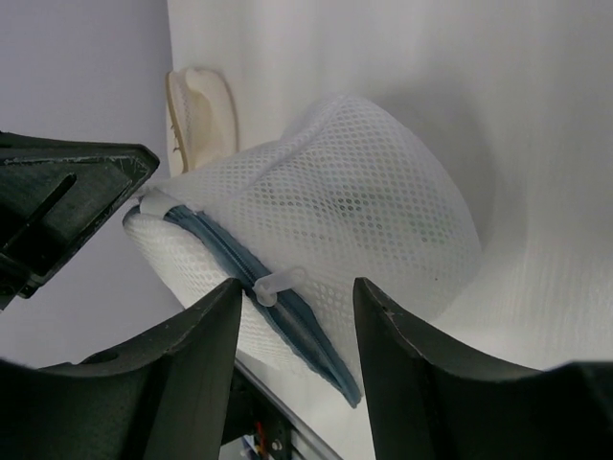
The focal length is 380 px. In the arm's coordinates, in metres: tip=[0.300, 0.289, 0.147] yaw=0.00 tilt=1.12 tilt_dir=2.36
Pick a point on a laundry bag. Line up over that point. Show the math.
Laundry bag: pixel (332, 203)
Where the gripper would land: (381, 266)
Offset right in the picture ≈ -0.021 m
Offset up in the picture ≈ 0.028 m
Picture right, in the arm's axes = (cos(yaw), sin(yaw)) = (cos(0.00), sin(0.00)) = (1.000, 0.000)
Picture up, in the arm's axes = (-sin(yaw), cos(yaw)) = (0.000, 1.000)
Move = offset right · picture right + offset up · picture up = -0.021 · (1.000, 0.000) + 0.028 · (0.000, 1.000) = (-0.021, 0.028) m
Target = tip + move = (0.300, 0.289) + (-0.021, 0.028) = (0.279, 0.317) m
Length of the move = √((-0.021)² + 0.028²) = 0.035 m
Already lined up (within 0.02 m)? 0.035 ≥ 0.02, so no
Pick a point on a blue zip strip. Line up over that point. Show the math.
Blue zip strip: pixel (292, 318)
Where the gripper would land: (381, 266)
Offset right in the picture ≈ -0.007 m
Offset up in the picture ≈ -0.018 m
Picture right, in the arm's axes = (cos(yaw), sin(yaw)) = (cos(0.00), sin(0.00)) = (1.000, 0.000)
Picture up, in the arm's axes = (-sin(yaw), cos(yaw)) = (0.000, 1.000)
Move = offset right · picture right + offset up · picture up = -0.007 · (1.000, 0.000) + (-0.018) · (0.000, 1.000) = (-0.007, -0.018) m
Target = tip + move = (0.300, 0.289) + (-0.007, -0.018) = (0.293, 0.271) m
Length of the move = √((-0.007)² + (-0.018)²) = 0.019 m
Already lined up (within 0.02 m)? 0.019 < 0.02, so yes
